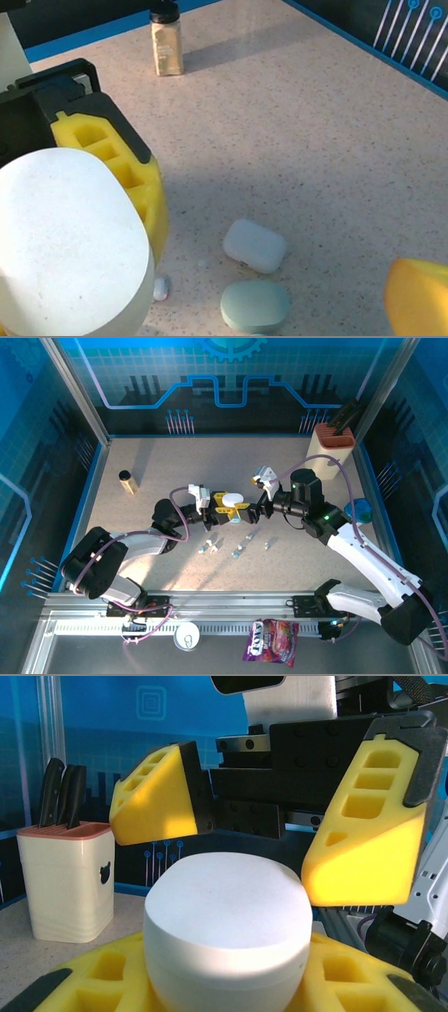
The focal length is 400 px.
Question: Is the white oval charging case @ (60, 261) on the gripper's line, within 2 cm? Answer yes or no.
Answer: No

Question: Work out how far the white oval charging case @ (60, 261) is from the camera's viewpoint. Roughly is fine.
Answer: 10 cm

